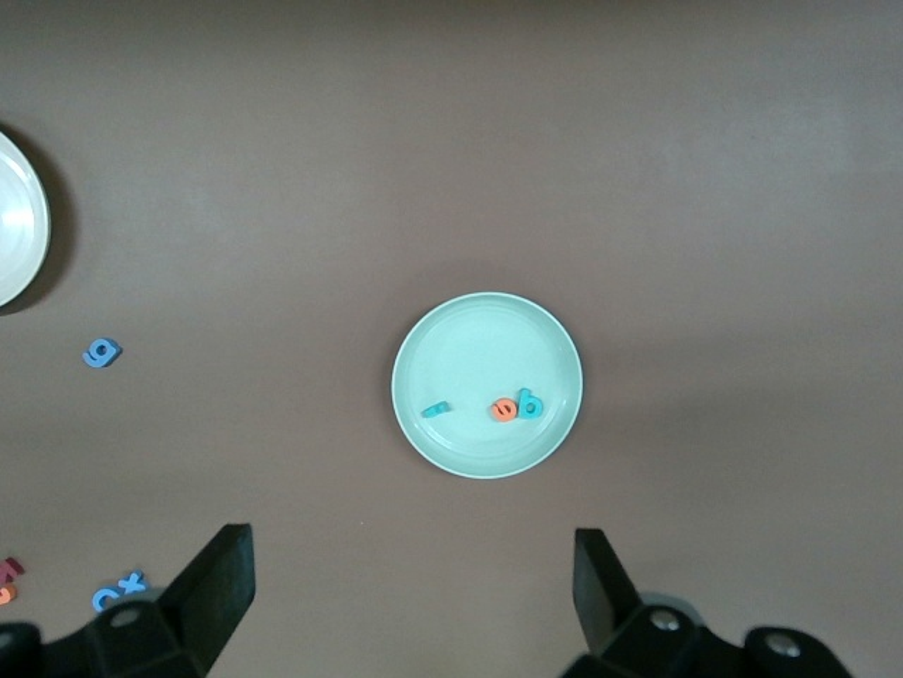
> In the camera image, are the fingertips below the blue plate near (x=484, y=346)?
yes
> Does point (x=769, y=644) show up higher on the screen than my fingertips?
no
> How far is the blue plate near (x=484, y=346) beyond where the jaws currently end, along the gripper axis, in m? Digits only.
0.422
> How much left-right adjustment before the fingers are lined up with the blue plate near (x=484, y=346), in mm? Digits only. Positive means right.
+46
